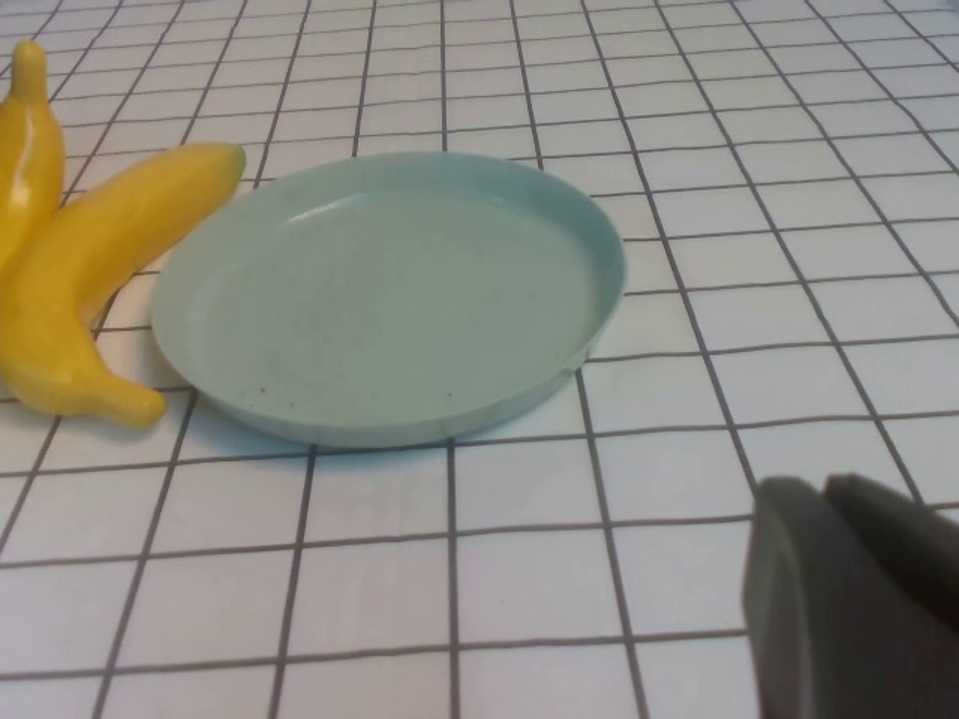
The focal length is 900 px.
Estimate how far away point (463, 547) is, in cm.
27.8
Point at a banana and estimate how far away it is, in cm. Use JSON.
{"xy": [131, 217], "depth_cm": 37.3}
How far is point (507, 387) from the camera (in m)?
0.328
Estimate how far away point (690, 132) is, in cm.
47.9
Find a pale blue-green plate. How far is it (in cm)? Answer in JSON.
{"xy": [387, 300], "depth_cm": 37.0}
